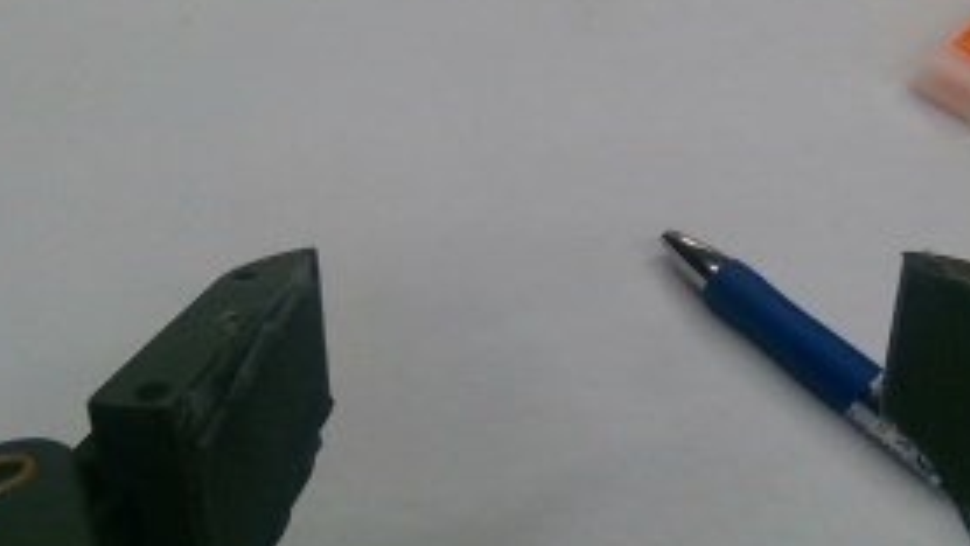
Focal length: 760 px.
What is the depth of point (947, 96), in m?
0.220
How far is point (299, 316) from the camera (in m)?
0.084
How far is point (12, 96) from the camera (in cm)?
20.4
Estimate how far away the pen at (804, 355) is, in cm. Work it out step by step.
Physical span ≈ 1.2 cm
Edge pixels: (791, 372), (826, 329)
Span in the image = √((826 - 791)² + (372 - 329)²) = 55 px
Distance from the camera = focal length · physical span / span in the image = 760 · 1.2 / 55 = 16.6 cm
